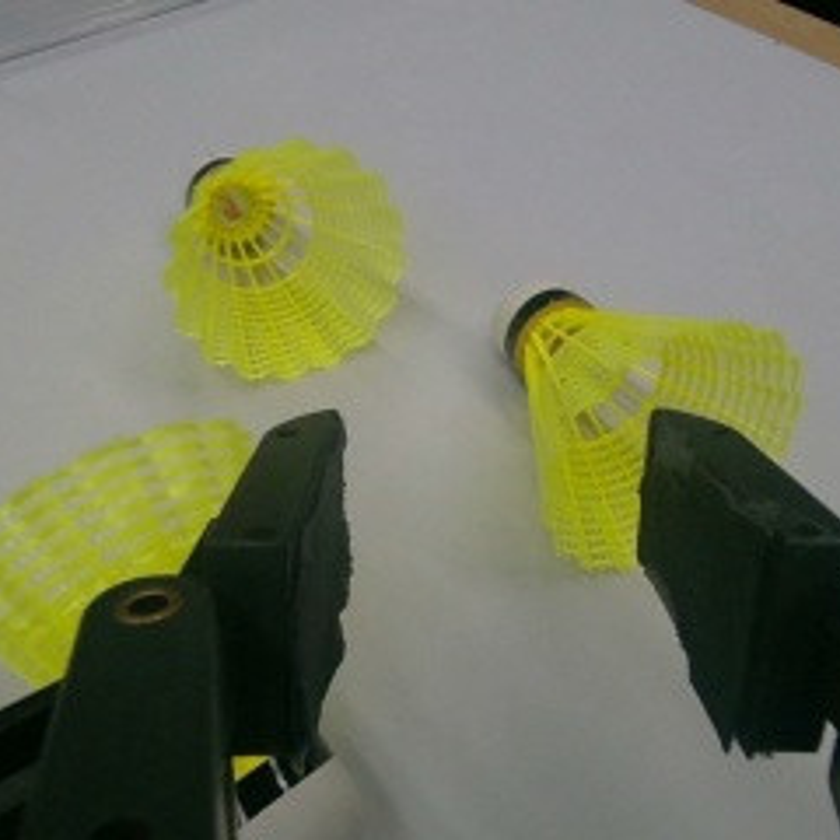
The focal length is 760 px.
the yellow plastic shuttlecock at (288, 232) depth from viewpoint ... 22.9 cm
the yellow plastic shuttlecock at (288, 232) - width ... 6.2 cm
